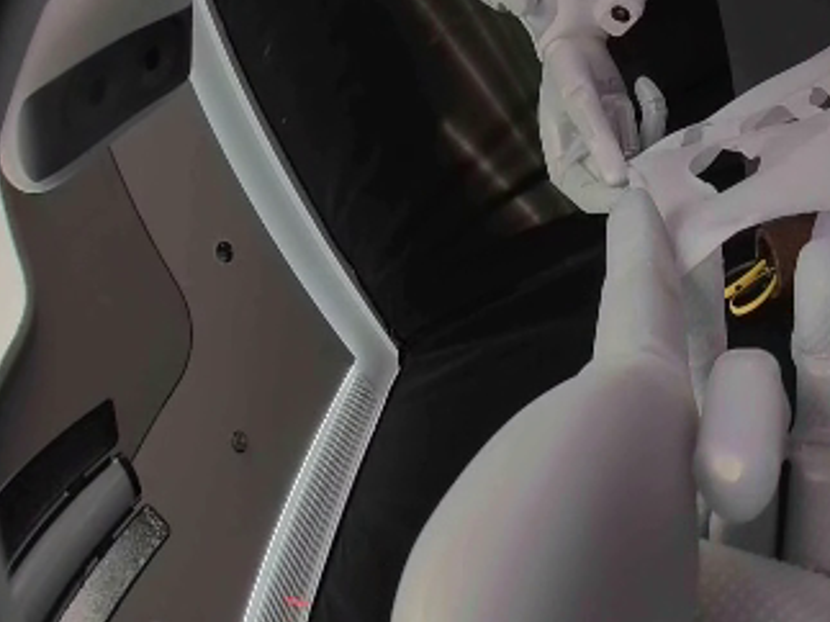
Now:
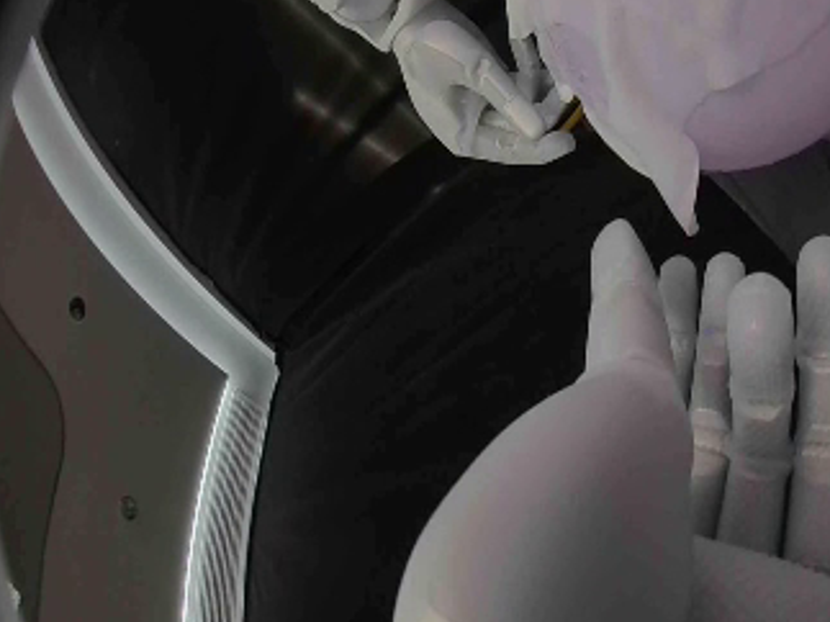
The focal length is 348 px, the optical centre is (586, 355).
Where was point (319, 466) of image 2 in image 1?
[432, 478]
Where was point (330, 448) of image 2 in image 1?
[445, 466]
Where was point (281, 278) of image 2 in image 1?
[415, 295]
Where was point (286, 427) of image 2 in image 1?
[398, 430]
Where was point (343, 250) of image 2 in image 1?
[479, 288]
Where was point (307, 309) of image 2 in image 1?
[433, 329]
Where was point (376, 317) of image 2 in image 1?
[507, 361]
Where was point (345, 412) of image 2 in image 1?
[466, 438]
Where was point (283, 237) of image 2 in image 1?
[426, 261]
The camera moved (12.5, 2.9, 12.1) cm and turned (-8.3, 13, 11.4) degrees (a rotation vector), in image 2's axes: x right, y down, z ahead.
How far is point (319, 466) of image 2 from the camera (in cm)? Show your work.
Match in image 1: (432, 478)
Lens distortion: too large to triangulate
Depth ≈ 86.9 cm
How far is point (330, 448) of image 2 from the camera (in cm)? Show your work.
Match in image 1: (445, 466)
Lens distortion: too large to triangulate
Depth ≈ 88.1 cm
